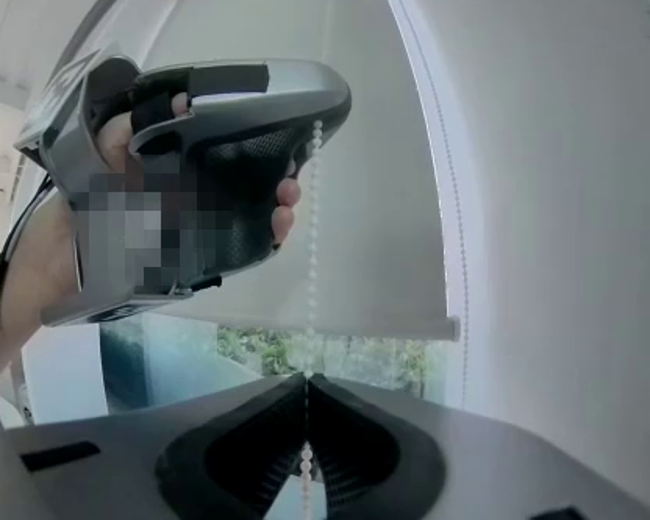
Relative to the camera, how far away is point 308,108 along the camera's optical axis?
109 mm

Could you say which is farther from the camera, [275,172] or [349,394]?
[275,172]

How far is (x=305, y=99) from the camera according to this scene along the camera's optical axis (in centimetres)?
10.6

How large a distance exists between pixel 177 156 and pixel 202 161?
13 mm

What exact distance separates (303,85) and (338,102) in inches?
0.80

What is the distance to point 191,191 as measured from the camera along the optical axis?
0.362ft

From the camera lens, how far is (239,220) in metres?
0.126

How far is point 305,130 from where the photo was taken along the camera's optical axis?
117 mm

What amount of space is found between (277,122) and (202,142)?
0.040 metres

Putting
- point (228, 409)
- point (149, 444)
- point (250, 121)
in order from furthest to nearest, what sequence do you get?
point (250, 121)
point (228, 409)
point (149, 444)

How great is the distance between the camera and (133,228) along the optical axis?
0.322ft

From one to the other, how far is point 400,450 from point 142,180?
0.149 metres

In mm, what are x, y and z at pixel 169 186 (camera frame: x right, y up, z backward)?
(-80, 38, -104)

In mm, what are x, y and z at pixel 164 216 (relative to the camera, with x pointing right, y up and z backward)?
(-82, 23, -105)

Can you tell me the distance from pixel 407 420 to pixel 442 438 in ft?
0.034

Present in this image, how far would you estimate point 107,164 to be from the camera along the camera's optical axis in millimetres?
94

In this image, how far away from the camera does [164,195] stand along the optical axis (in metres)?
0.104

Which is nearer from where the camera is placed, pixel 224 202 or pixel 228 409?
pixel 228 409

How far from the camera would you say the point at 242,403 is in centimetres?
6.0

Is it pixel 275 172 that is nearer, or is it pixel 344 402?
pixel 344 402

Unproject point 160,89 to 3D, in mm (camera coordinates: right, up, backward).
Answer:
(-86, 90, -92)

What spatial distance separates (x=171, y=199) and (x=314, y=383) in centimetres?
11.0

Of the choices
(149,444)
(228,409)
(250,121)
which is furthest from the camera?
(250,121)
